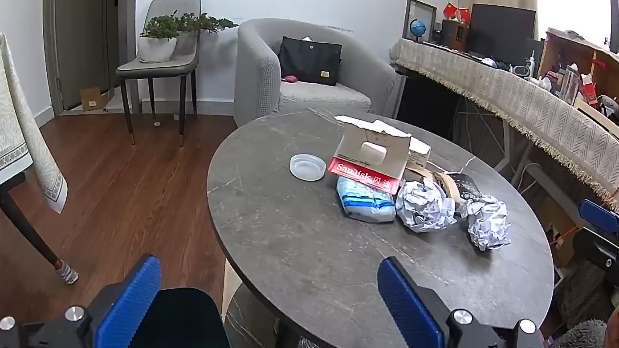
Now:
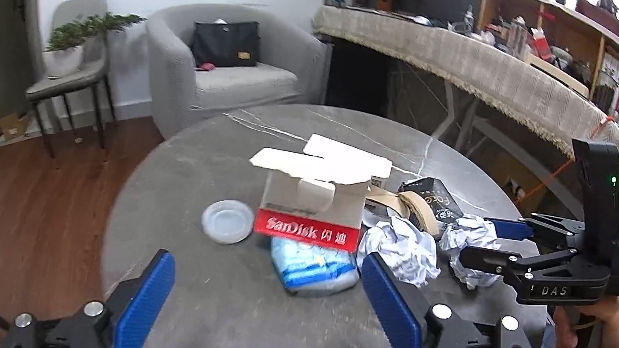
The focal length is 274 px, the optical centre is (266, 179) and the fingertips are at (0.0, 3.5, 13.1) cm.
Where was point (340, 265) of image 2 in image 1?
[383, 201]
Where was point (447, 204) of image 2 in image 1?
[472, 191]
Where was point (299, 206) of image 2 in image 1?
[360, 159]
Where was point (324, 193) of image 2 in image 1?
[378, 154]
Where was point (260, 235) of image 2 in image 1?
[330, 176]
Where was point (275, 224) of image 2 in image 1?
[342, 168]
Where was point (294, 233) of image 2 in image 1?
[354, 175]
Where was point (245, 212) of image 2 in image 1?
[320, 164]
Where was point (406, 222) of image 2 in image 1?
[434, 184]
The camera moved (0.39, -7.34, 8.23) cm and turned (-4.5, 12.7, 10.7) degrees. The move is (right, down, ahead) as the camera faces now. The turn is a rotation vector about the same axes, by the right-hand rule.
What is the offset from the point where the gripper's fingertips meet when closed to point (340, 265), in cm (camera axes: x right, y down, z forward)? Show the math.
Match in image 1: (383, 201)
Lens distortion: small
With the camera's turn undone = (383, 201) rotated by (4.5, -12.7, -10.7) degrees = (317, 164)
Shift in y = 164 - 265 = -101 px
Pixels from centre = 164 - 179 = -15 px
Depth = (focal length × move down - pixels from centre × move ahead) / shift = (274 × (-7.34) - (-15) × 8.23) / (-101) = (-2011.16 - (-123.45)) / (-101) = -1887.71 / (-101) = 18.7 cm
Right of the camera ≈ 5.4 cm
Down from the camera ≈ 6.2 cm
From the fingertips = (right, down, depth) - fingertips = (5.4, 6.2, 18.7) - (0.0, 3.5, 13.1) = (5.4, 2.7, 5.6) cm
Between the fingers? no
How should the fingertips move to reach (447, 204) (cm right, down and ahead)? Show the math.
Match in image 1: (472, 191)
Lens distortion: too large to triangulate
Depth ≈ 22.7 cm
Right of the camera ≈ 17.9 cm
Down from the camera ≈ 2.4 cm
From the fingertips = (right, down, depth) - fingertips = (17.9, 2.4, 22.7) - (0.0, 3.5, 13.1) = (17.9, -1.1, 9.6) cm
Between the fingers? no
